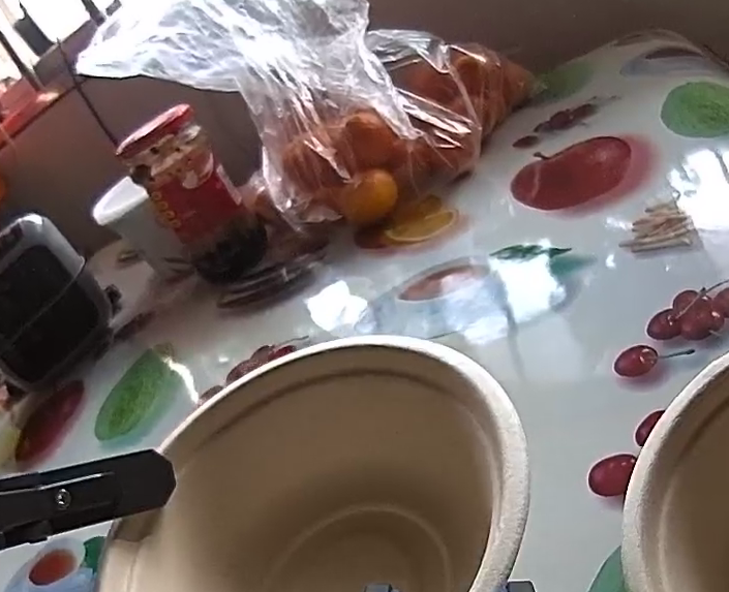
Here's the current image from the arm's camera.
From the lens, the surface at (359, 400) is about 19.0 cm away.
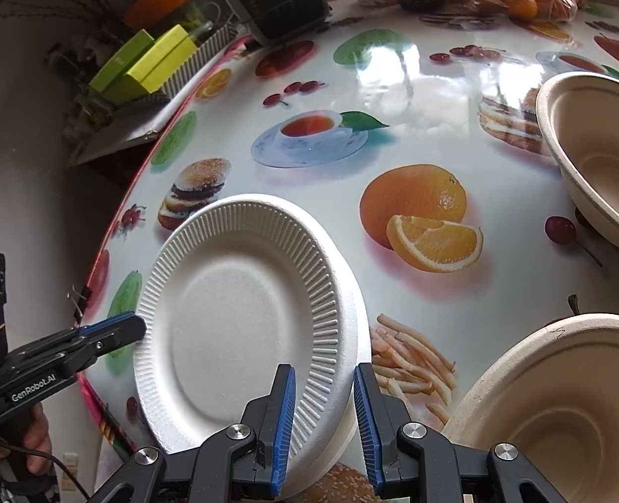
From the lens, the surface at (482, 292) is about 13.5 cm away.
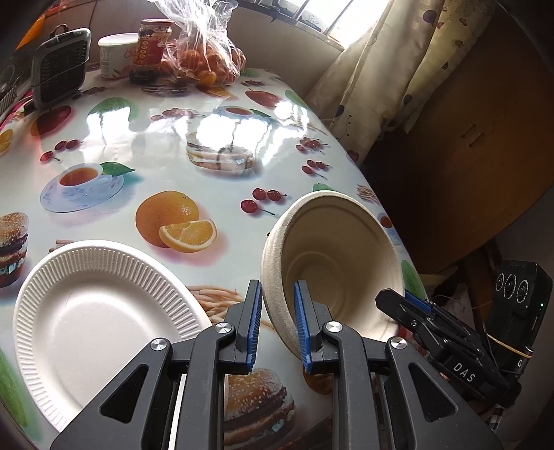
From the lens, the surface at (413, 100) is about 66.2 cm away.
